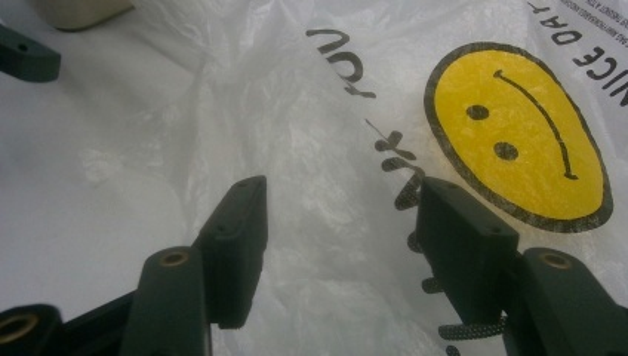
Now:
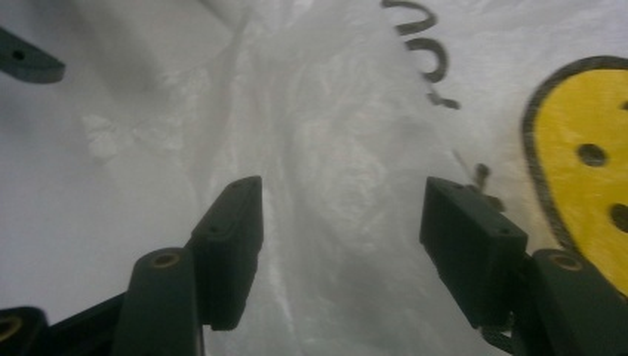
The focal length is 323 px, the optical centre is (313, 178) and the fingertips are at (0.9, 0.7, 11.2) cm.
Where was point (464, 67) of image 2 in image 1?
[375, 67]
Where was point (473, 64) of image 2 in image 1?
[381, 64]
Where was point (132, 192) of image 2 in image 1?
[125, 202]
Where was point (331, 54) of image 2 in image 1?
[268, 71]
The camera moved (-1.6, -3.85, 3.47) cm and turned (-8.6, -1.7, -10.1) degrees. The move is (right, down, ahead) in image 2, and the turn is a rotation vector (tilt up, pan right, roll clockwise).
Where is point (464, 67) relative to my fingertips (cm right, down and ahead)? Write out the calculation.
In image 1: (375, 67)
Lens distortion: small
With the camera's turn undone = (375, 67) rotated by (8.6, 1.7, 10.1) degrees = (414, 23)
Disparity in x = 414 - 464 = -50 px
Pixels from centre = 414 - 313 = 101 px
Depth = (focal length * move right - pixels from centre * move ahead) / disparity = (323 * (-1.6) - 101 * 3.47) / (-50) = (-516.8 - 350.47) / (-50) = -867.27 / (-50) = 17.3 cm
Right of the camera = (x - centre x) * depth / focal length = (464 - 313) * 17.3 / 323 = 8.1 cm
Down from the camera = (y - centre y) * depth / focal length = (67 - 178) * 17.3 / 323 = -5.9 cm
Offset = (right, down, depth) - fingertips = (8.1, -5.9, 17.3) - (0.9, 0.7, 11.2) = (7.2, -6.6, 6.1) cm
Between the fingers? no
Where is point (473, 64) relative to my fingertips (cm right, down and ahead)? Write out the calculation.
In image 1: (381, 64)
Lens distortion: small
With the camera's turn undone = (381, 64) rotated by (8.6, 1.7, 10.1) degrees = (421, 21)
Disparity in x = 421 - 473 = -52 px
Pixels from centre = 421 - 313 = 108 px
Depth = (focal length * move right - pixels from centre * move ahead) / disparity = (323 * (-1.6) - 108 * 3.47) / (-52) = (-516.8 - 374.76) / (-52) = -891.56 / (-52) = 17.1 cm
Right of the camera = (x - centre x) * depth / focal length = (473 - 313) * 17.1 / 323 = 8.5 cm
Down from the camera = (y - centre y) * depth / focal length = (64 - 178) * 17.1 / 323 = -6.0 cm
Offset = (right, down, depth) - fingertips = (8.5, -6.0, 17.1) - (0.9, 0.7, 11.2) = (7.6, -6.7, 5.9) cm
Between the fingers? no
